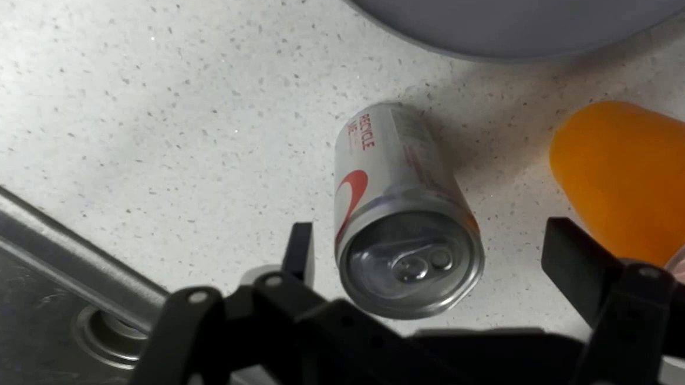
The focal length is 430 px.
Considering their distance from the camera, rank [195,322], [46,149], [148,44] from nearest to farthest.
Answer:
[195,322]
[148,44]
[46,149]

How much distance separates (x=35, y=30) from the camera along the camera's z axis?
21.1 centimetres

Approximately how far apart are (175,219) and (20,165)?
8.9 centimetres

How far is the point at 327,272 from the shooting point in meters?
0.297

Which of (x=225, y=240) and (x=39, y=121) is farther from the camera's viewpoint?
(x=225, y=240)

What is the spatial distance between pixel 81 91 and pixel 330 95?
0.429 feet

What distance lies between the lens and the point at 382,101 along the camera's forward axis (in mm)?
234

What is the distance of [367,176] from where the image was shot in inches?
6.68

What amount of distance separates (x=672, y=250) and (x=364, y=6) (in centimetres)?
15.6

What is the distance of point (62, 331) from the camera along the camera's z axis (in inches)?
19.76

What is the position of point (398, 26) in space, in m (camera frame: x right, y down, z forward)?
(0.026, -0.078, 0.200)

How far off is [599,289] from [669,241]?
55 mm

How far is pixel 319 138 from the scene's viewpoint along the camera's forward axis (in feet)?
0.803

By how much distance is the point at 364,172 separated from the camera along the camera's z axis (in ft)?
0.574

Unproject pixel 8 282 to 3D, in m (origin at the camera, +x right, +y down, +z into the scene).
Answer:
(-0.351, 0.094, 0.456)

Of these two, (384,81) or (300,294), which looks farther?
(384,81)

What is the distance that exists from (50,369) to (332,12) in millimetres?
567

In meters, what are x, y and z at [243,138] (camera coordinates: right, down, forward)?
(-0.056, -0.031, 0.243)

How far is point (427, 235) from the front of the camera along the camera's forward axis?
0.153 metres

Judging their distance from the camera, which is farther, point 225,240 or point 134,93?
point 225,240

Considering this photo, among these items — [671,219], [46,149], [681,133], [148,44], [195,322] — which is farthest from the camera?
[46,149]

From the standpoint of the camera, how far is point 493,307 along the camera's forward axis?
12.55 inches

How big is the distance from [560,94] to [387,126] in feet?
0.353
